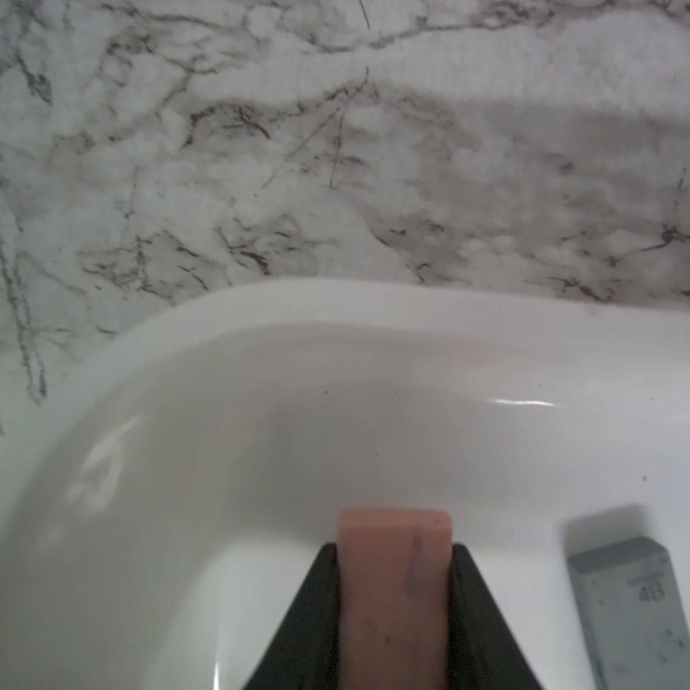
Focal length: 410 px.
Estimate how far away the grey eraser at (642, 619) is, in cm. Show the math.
True size ~ 2.5 cm
Edges: (583, 634), (683, 609)
Apparent size = sqrt((683 - 583)**2 + (634 - 609)**2) = 103 px
Distance from the camera = focal length * true size / apparent size = 410 * 2.5 / 103 = 10.0 cm
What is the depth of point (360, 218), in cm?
11.4
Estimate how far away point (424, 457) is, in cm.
10.6
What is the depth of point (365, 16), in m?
0.115
